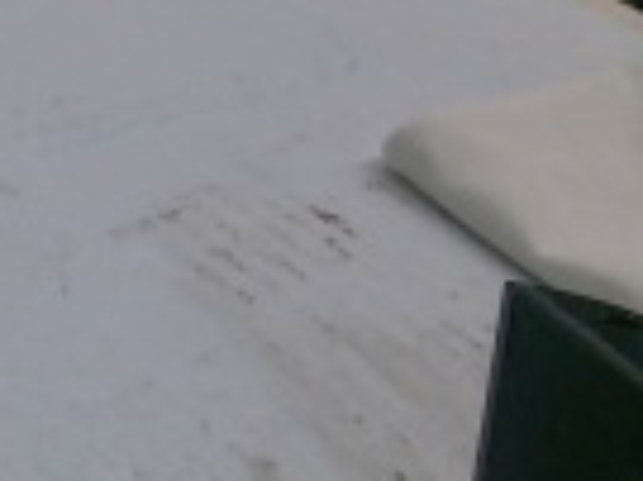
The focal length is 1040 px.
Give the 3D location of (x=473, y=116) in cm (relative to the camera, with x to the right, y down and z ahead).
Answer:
(4.6, -3.9, 36.1)

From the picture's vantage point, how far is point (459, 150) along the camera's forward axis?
0.344 meters

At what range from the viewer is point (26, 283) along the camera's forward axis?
0.239m

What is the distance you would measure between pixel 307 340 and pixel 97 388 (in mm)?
61

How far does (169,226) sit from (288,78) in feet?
0.412

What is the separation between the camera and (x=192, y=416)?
0.222 m

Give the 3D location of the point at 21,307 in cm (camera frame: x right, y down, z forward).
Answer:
(-6.8, 1.5, 23.1)

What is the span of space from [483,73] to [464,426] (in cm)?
23.3

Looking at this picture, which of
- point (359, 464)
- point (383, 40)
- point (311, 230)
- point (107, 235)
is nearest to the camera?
point (359, 464)

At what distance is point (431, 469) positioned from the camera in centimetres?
23.7

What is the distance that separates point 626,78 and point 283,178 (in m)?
0.153

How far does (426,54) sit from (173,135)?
0.527 feet

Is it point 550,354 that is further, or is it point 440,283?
point 440,283

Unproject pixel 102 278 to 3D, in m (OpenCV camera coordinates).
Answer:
(-0.054, 0.009, 0.251)

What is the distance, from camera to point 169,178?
0.994 feet

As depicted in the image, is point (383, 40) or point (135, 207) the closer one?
point (135, 207)

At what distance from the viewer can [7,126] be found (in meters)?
0.296

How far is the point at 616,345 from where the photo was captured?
0.099 metres

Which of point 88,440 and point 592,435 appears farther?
point 88,440

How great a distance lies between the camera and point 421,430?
247 mm

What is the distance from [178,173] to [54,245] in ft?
0.198

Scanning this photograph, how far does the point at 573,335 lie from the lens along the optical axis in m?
0.102

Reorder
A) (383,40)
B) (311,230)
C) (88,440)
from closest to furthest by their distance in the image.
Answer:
(88,440) < (311,230) < (383,40)
